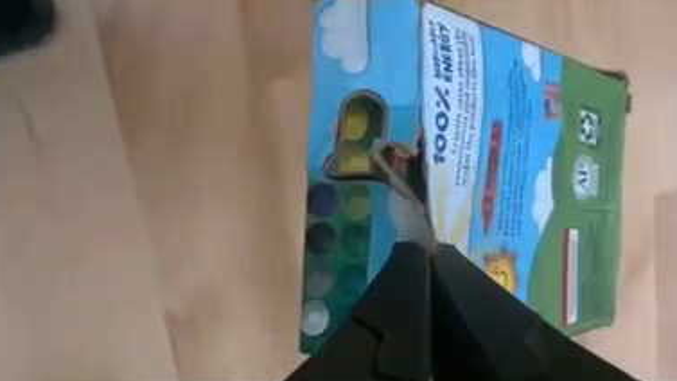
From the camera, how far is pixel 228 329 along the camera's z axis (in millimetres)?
227

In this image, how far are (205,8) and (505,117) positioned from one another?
0.114m

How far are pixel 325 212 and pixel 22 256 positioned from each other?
0.129 meters

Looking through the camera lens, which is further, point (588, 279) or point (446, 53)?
point (588, 279)

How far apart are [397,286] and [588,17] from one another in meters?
0.209

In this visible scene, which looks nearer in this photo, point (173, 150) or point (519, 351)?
point (519, 351)

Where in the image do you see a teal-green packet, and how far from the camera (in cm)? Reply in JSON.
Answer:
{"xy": [464, 164], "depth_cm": 12.7}

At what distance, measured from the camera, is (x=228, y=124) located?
0.210 m

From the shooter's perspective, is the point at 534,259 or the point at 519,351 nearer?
the point at 519,351

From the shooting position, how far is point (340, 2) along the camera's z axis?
0.404ft

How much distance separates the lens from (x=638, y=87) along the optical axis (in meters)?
0.262

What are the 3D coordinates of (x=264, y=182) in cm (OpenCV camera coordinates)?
(-2.7, -0.3, 21.9)

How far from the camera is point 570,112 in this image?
164 millimetres

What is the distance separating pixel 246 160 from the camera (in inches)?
8.46

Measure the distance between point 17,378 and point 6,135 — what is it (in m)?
0.083

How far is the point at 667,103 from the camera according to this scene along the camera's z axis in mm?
269

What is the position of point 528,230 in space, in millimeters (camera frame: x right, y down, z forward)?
(49, 10, 147)

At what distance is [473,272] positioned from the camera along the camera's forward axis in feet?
0.302
